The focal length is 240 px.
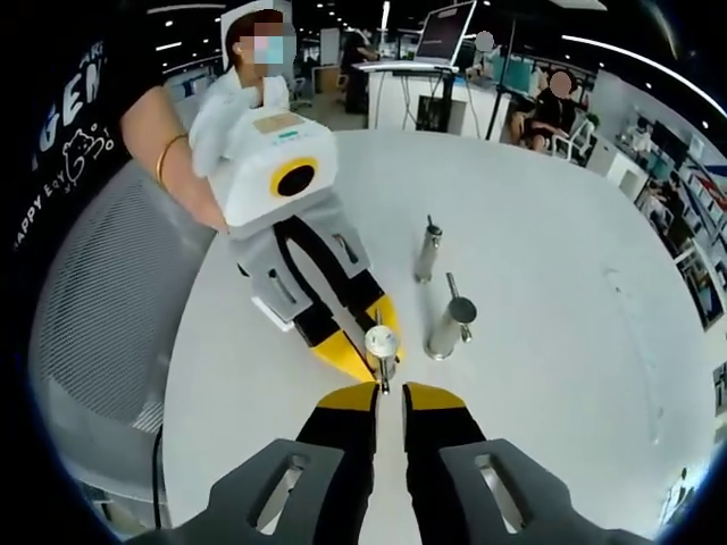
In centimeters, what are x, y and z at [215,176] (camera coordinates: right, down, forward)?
(-8.9, -5.5, 10.1)

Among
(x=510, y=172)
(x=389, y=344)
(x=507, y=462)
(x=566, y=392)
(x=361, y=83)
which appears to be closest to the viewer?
(x=507, y=462)

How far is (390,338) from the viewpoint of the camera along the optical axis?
0.130m

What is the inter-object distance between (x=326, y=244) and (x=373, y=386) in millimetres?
97

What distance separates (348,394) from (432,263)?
0.148 meters

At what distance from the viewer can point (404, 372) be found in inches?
7.12

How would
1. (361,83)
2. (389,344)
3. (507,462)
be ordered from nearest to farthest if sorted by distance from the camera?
(507,462) → (389,344) → (361,83)

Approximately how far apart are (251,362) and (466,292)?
8.33 inches

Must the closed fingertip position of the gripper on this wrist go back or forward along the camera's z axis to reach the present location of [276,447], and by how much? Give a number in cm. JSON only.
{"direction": "back", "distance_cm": 7.3}

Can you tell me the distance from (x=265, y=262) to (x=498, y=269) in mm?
233

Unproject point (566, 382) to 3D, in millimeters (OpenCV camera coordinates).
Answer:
(185, 103, 166)

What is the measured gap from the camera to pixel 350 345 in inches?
5.77

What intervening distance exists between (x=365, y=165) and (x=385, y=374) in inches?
13.79

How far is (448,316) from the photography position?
0.145 meters

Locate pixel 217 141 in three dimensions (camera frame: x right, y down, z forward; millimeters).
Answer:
(-79, -67, 85)

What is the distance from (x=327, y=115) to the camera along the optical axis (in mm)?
2843

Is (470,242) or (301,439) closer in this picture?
(301,439)

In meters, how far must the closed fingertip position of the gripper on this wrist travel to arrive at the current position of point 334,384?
0.065

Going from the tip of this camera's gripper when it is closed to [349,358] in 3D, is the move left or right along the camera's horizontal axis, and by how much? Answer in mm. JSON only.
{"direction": "left", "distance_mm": 22}

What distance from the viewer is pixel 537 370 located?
177 millimetres

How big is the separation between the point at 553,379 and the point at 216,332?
0.329 m

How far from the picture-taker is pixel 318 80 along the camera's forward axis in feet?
10.676

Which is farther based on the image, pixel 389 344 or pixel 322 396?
pixel 322 396

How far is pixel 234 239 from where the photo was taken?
0.404ft

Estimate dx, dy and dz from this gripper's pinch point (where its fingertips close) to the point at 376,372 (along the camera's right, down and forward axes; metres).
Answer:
(-0.005, 0.000, 0.021)

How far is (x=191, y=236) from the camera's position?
266 mm

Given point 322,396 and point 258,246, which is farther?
point 322,396
